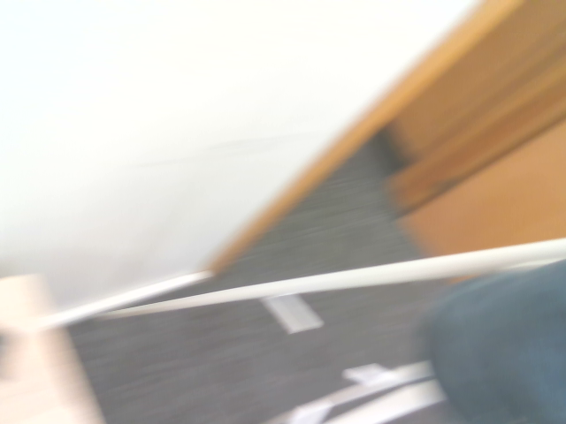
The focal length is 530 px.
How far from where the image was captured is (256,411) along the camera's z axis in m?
1.554

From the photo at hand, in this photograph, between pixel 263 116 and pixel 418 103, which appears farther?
pixel 418 103

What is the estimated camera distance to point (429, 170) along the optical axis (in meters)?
1.784

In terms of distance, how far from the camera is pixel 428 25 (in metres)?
0.649

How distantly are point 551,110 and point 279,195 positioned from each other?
0.865 meters

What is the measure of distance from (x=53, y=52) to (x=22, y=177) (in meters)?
0.225

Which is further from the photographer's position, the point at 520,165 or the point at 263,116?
the point at 520,165

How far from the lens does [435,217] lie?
1.806 meters

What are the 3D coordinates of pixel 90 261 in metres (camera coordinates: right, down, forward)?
(-0.359, 0.102, 1.001)

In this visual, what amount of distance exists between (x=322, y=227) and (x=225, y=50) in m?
1.279

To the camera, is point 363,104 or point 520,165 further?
point 520,165

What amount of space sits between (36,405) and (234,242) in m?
0.673

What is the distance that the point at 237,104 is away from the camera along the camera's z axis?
65.4 cm

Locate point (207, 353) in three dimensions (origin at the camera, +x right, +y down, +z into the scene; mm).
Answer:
(-221, 423, 1551)

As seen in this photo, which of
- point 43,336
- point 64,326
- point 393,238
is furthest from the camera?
point 393,238

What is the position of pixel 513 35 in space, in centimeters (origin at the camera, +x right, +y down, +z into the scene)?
(62.9, -47.2, 148.7)

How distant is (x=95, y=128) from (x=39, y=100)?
0.089 meters

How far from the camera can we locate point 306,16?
1.764 ft

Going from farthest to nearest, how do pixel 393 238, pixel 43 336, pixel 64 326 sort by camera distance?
pixel 393 238 → pixel 64 326 → pixel 43 336

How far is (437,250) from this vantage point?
184.6 centimetres

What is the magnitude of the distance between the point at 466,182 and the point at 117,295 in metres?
1.088

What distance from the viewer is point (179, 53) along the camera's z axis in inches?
20.34

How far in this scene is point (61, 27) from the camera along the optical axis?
429mm
